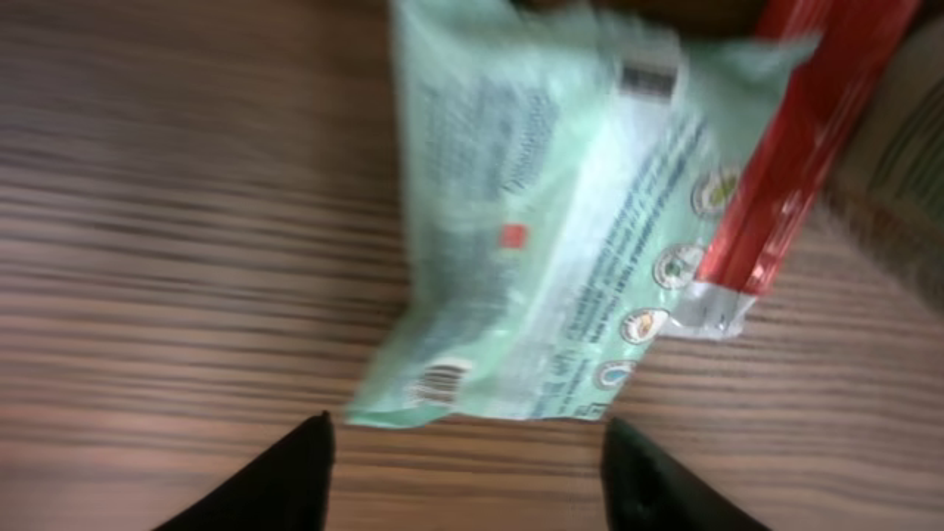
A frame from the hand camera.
**Question:** In the left-right direction, how far is the packet @ column 584, row 120 from the fingers (meters)? Format: JSON Positive means left.
**Answer:** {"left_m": -0.021}

**Question:** What translation, sideways and vertical only, points the jaws at the barcode @ column 646, row 80 (meters)? Format: JSON Positive means left and down.
**Answer:** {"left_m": -0.031, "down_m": -0.066}

**Question:** What is the distance between the camera and the barcode @ column 646, row 80 (meters)? Format: JSON
**Answer:** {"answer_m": 0.082}

**Question:** In the wrist cam, what up/down offset separates the end effector's pointing axis from the packet @ column 584, row 120 (meters)? Format: JSON Positive means down.
**Answer:** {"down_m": -0.059}

